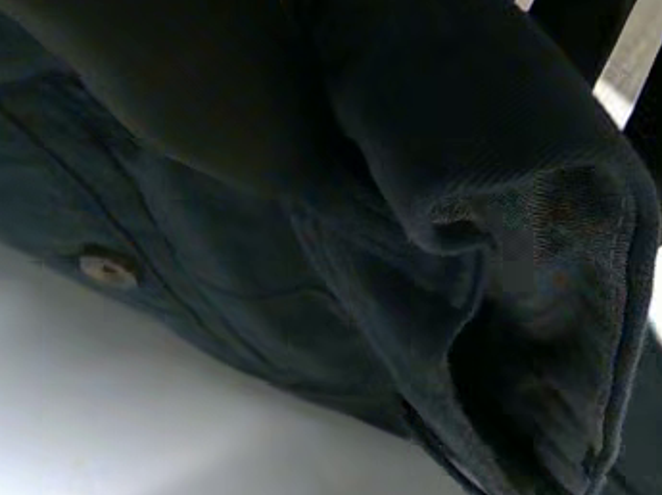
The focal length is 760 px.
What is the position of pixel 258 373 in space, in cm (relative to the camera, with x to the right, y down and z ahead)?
(-2.7, 4.8, 29.5)

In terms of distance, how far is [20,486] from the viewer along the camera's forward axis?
0.248 meters

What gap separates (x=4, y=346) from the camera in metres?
0.277

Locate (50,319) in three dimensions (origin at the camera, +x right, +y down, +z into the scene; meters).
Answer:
(-0.102, 0.026, 0.290)

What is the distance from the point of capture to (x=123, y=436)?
0.883 feet

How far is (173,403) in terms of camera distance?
0.928 ft

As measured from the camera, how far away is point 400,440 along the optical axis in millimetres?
308

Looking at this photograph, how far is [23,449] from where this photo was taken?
0.841ft

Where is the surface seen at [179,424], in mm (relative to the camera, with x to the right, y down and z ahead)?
(-53, 63, 278)

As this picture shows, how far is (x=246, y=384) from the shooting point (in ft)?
0.982

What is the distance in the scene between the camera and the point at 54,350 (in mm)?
282

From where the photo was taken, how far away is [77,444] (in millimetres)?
262
